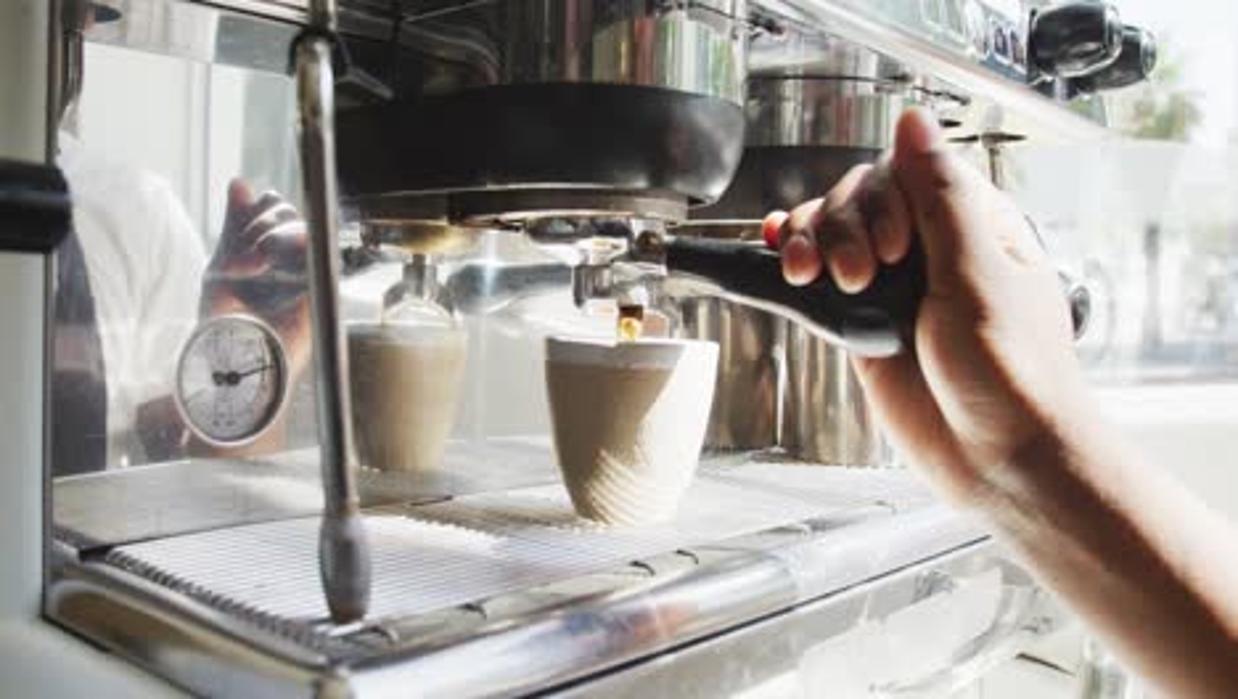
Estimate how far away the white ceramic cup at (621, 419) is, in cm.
55.7
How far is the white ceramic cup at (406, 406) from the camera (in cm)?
64.6
